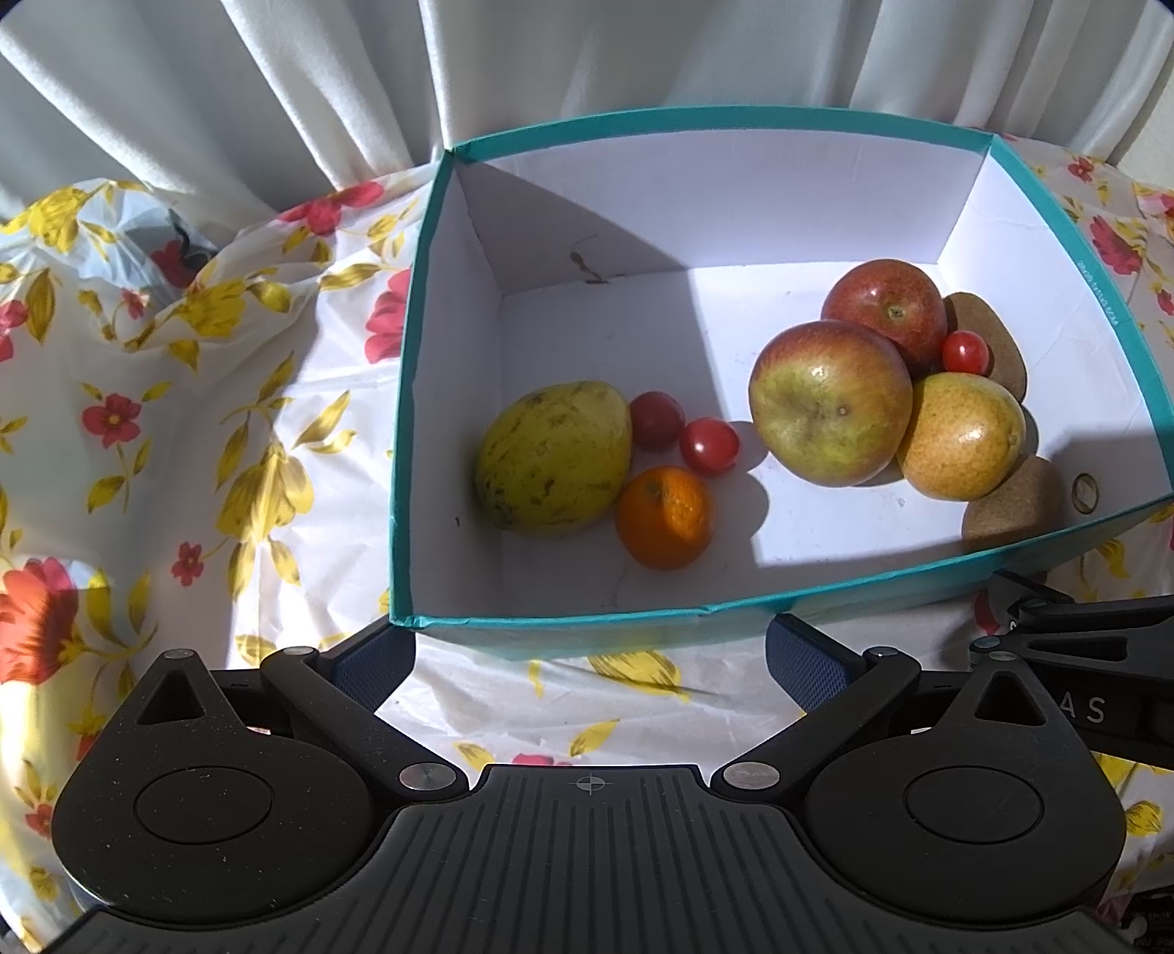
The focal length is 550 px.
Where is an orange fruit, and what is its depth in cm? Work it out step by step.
Location: (662, 508)
Opposite edges: (664, 466), (664, 569)
Span in the image = 569 - 466 = 103 px
True span ≈ 4.1 cm
Depth = focal length * true span / span in the image = 550 * 4.1 / 103 = 21.9 cm
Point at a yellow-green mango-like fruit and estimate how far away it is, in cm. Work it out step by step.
Location: (556, 455)
Opposite edges: (477, 457), (630, 457)
Span in the image = 630 - 477 = 153 px
True span ≈ 6.1 cm
Depth = focal length * true span / span in the image = 550 * 6.1 / 153 = 21.9 cm
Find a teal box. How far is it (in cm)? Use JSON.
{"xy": [642, 249], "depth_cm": 28.1}
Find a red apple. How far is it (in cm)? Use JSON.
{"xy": [829, 385], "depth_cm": 18.9}
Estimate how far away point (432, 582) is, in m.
0.16
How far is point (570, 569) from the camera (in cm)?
24.2
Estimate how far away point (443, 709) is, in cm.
22.4
